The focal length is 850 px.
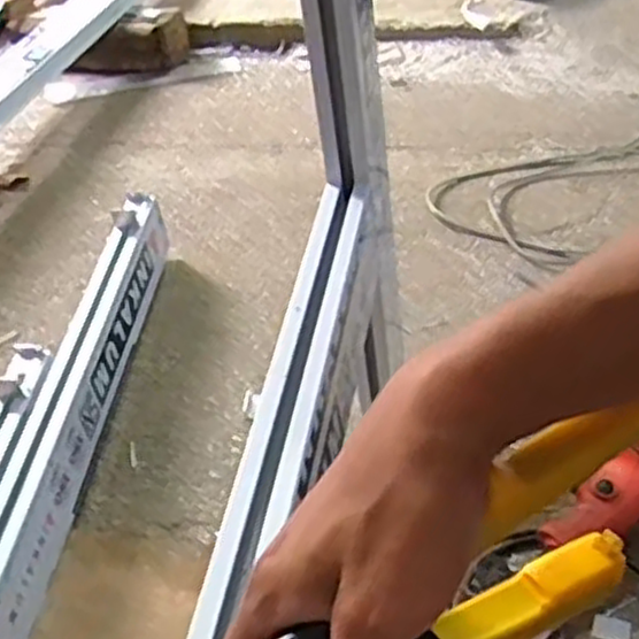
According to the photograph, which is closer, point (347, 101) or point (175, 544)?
point (347, 101)

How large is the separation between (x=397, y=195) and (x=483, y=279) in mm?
194

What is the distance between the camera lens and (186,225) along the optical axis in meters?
1.124

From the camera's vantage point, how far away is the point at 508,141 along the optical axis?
1.176 metres

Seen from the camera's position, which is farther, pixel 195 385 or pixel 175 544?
pixel 195 385

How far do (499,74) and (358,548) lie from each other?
1.169m

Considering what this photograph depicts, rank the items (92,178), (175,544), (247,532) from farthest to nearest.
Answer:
(92,178), (175,544), (247,532)

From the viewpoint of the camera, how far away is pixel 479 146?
3.885ft

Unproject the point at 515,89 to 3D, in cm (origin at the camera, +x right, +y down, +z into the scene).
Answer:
(30.4, -35.8, 129.3)

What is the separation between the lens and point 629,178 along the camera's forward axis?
1106 millimetres

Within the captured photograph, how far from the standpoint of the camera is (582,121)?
118.3 centimetres

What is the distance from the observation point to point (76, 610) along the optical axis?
0.743 m

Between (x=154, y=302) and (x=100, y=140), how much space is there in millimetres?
386

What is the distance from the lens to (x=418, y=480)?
0.272 m

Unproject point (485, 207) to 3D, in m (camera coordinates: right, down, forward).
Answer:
(0.212, -0.143, 1.067)

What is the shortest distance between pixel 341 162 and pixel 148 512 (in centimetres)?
39.8

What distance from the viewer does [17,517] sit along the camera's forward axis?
28.90 inches

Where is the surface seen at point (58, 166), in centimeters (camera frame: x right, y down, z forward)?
(-38.2, -22.6, 125.1)

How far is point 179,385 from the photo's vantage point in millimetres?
935

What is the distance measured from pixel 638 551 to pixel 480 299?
34.6 centimetres

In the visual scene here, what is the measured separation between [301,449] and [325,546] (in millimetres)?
197

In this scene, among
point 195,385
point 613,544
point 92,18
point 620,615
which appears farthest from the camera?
point 92,18

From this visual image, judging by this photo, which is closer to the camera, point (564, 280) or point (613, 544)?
point (564, 280)
